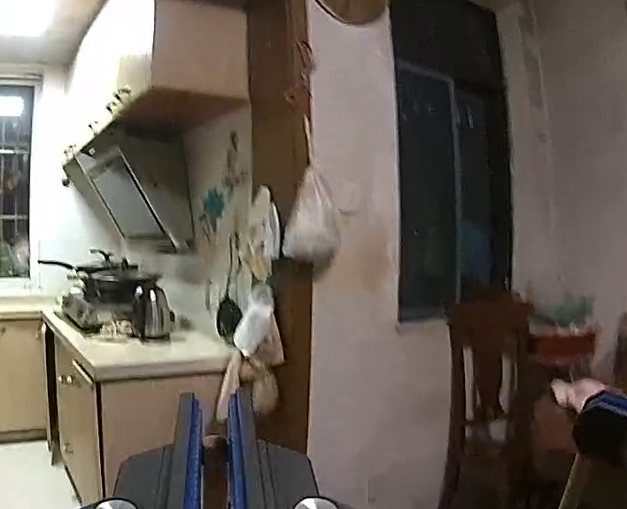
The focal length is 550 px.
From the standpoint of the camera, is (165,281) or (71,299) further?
(165,281)

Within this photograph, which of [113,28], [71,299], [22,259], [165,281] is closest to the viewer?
[113,28]

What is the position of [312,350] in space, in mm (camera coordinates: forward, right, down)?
(1617, -1, 284)

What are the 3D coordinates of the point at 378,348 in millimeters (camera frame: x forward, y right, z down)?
(1783, 220, 307)

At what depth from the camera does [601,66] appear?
6.826 ft

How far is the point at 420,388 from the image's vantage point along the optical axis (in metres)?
1.913

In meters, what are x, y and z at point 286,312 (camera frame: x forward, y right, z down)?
(1.644, -0.080, 0.173)

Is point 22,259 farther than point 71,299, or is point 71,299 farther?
point 22,259

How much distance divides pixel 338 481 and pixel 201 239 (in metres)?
1.148

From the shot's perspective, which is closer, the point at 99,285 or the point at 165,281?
the point at 99,285

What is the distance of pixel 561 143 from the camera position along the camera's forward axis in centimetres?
231.8

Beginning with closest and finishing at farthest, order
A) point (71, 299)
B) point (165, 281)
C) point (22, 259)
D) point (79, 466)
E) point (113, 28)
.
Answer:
point (79, 466) < point (113, 28) < point (71, 299) < point (165, 281) < point (22, 259)

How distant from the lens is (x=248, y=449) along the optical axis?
97mm

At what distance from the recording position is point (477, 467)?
76.05 inches

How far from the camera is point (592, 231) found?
2198mm

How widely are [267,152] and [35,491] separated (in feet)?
6.096

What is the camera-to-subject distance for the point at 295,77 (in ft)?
5.206

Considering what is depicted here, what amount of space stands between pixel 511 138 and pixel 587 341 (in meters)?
0.961

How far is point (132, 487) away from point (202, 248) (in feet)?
7.276

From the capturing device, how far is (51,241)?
10.510 ft

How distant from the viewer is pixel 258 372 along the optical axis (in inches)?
63.42

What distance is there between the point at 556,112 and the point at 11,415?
127.98 inches

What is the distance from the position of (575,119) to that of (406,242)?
3.578 ft
